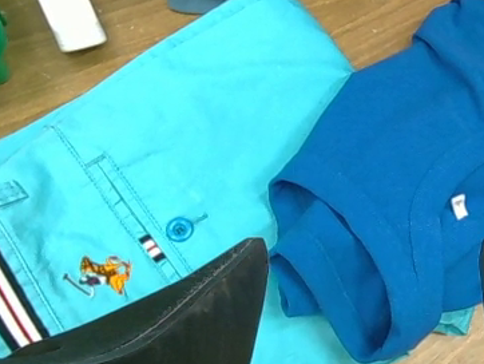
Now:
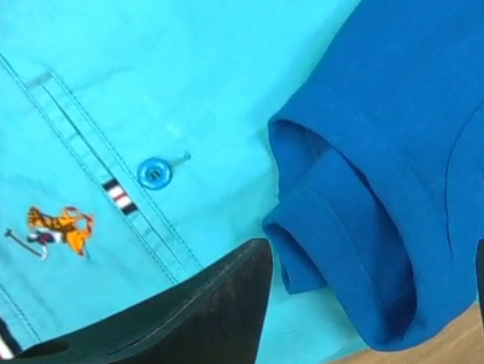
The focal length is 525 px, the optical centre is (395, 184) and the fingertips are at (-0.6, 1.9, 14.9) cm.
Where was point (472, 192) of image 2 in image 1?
[431, 230]
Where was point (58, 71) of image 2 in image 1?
[110, 153]
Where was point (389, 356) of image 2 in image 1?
out of view
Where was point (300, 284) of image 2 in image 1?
[296, 307]
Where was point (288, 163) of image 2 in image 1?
[284, 217]
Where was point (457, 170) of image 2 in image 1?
[418, 214]
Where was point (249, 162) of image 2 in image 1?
[254, 219]
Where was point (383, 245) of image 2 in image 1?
[362, 275]
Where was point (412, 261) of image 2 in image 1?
[386, 282]
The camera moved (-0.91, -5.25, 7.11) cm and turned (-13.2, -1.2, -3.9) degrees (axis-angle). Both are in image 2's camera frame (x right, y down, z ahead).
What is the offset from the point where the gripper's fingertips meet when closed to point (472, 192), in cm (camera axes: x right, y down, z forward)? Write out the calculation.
Match in image 1: (431, 230)
Lens distortion: small
With the camera's turn undone = (431, 230) rotated by (13.2, 1.2, 3.9) degrees = (443, 111)
Shift in y = 111 - 192 = -81 px
Pixels from centre = 111 - 184 = -73 px
Depth = (focal length · move down - pixels from centre · move ahead) / shift = (525 · (-5.25) - (-73) · 7.11) / (-81) = (-2756.25 - (-519.03)) / (-81) = -2237.22 / (-81) = 27.6 cm
Right of the camera = (x - centre x) · depth / focal length = (472 - 395) · 27.6 / 525 = 4.0 cm
Down from the camera = (y - centre y) · depth / focal length = (192 - 184) · 27.6 / 525 = 0.4 cm
Offset = (right, down, depth) - fingertips = (4.0, 0.4, 27.6) - (-0.6, 1.9, 14.9) = (4.6, -1.5, 12.7) cm
Between the fingers? no
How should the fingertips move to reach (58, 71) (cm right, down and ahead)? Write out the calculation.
Match in image 1: (110, 153)
Lens distortion: small
With the camera's turn undone = (110, 153) rotated by (13.2, 1.2, 3.9) degrees = (119, 9)
Shift in y = 9 - 71 = -62 px
Pixels from centre = 9 - 184 = -175 px
Depth = (focal length · move down - pixels from centre · move ahead) / shift = (525 · (-5.25) - (-175) · 7.11) / (-62) = (-2756.25 - (-1244.25)) / (-62) = -1512 / (-62) = 24.4 cm
Right of the camera ≈ -15.8 cm
Down from the camera ≈ -5.3 cm
Offset = (right, down, depth) - fingertips = (-15.8, -5.3, 24.4) - (-0.6, 1.9, 14.9) = (-15.2, -7.2, 9.5) cm
Between the fingers? no
